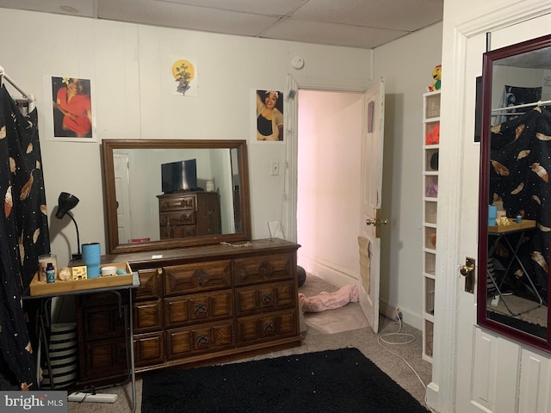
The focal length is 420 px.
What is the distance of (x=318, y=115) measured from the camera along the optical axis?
4.89m

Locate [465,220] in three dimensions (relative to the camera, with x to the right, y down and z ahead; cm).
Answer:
(95, 7, 209)

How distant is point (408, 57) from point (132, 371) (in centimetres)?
308

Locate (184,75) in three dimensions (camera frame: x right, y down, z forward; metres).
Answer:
(-0.69, -1.00, 3.19)

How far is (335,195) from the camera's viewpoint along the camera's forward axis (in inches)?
184

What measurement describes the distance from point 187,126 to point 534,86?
231cm

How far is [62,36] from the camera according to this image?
2.85 m

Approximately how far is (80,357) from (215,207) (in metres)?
1.38

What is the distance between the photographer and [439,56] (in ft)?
10.3

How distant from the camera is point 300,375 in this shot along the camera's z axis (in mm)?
2748

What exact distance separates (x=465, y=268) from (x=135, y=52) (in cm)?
261

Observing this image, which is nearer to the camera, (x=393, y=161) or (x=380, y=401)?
(x=380, y=401)

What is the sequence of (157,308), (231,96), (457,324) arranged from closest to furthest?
(457,324) < (157,308) < (231,96)

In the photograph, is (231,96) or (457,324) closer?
(457,324)

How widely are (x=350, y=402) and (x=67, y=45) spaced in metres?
2.96

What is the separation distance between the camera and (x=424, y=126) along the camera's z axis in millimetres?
2863

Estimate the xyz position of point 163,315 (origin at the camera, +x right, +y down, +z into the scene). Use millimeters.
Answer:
(-743, 720, 2764)

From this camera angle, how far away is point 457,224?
2123 millimetres

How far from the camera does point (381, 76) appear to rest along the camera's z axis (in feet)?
12.2

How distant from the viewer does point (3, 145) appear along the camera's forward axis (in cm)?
187

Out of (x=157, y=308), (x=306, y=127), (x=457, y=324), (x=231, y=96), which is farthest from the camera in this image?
(x=306, y=127)

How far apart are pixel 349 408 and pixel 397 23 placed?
2659 mm

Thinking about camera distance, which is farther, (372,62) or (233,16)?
(372,62)
